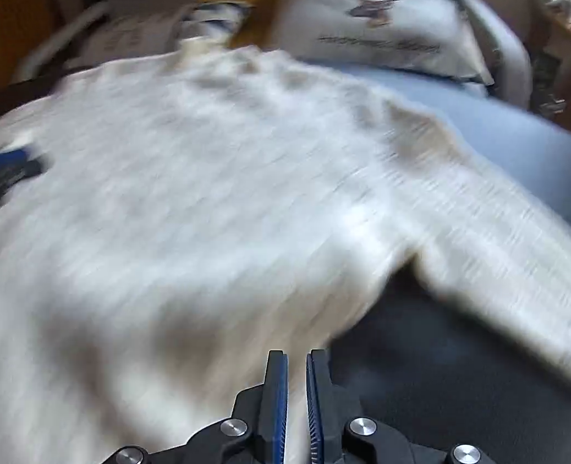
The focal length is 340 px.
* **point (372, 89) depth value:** 27.6 centimeters.
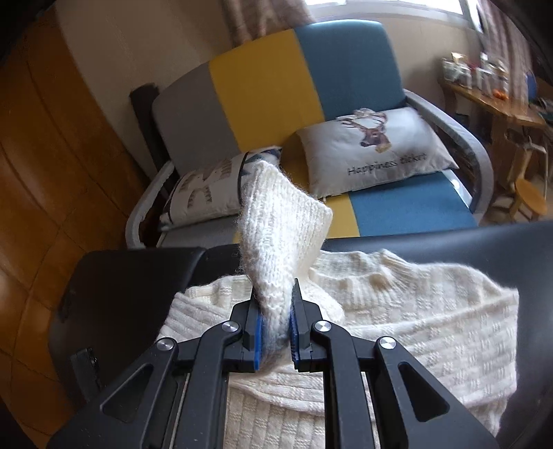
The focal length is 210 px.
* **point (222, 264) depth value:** 37.0 centimeters.
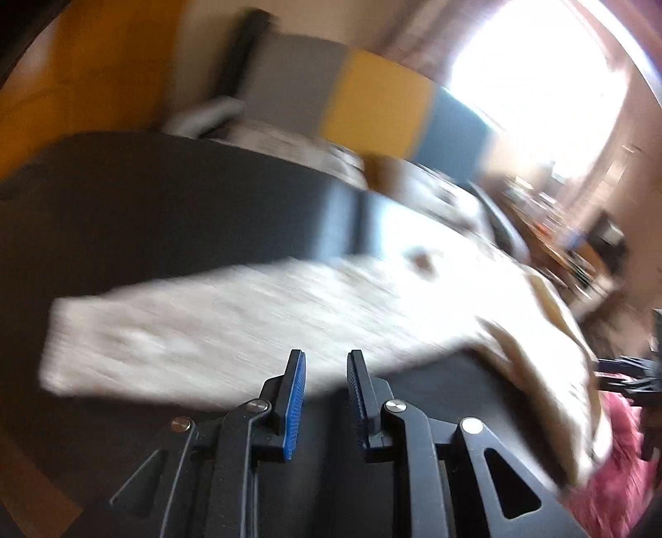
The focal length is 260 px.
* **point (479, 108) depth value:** 97.5 centimeters.
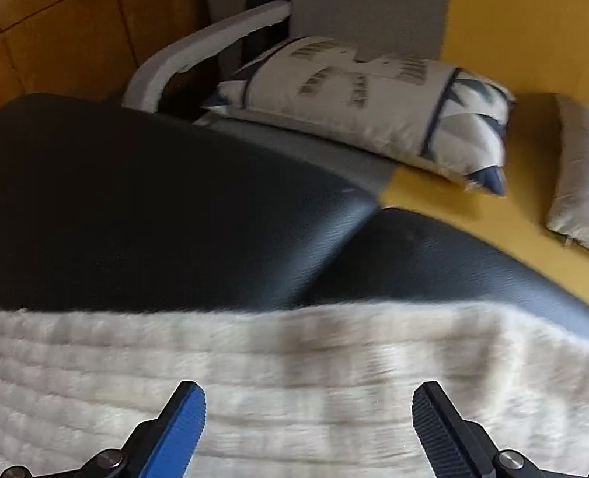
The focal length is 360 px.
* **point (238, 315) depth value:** 18.2 centimeters.
